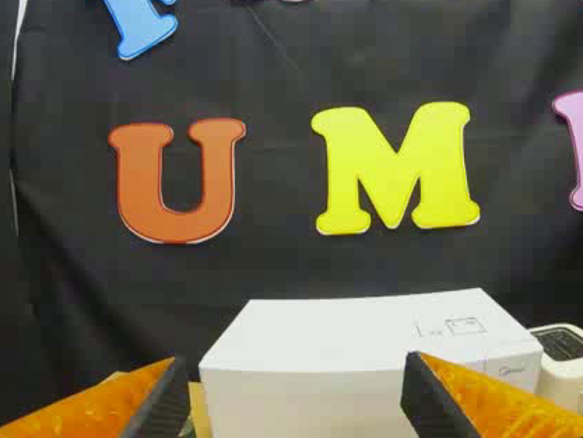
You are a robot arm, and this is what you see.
1. In terms of depth, which comes first from the camera: the white microwave oven seen at x=336, y=398 or pixel x=485, y=35? Tell me briefly.
the white microwave oven seen at x=336, y=398
2. Pixel x=285, y=253 is less than 600 mm from camera, true?
no
3. Less than 400 mm from the camera: is that where pixel x=492, y=114 is?
no
4. How far back from the lens is pixel x=21, y=102? Tell me briefly.
Close to 865 mm.
5. Work out how far pixel x=485, y=35 is from the white microwave oven seen at x=336, y=398. Answer in a sentence.
I get 850 mm.
6. Tell me how far into the scene pixel x=136, y=144 sits, measured from the camera. Tell me briefly.
Somewhere near 888 mm.
7. distance from camera to pixel x=38, y=382? Answer in a sentence.
The depth is 874 mm.
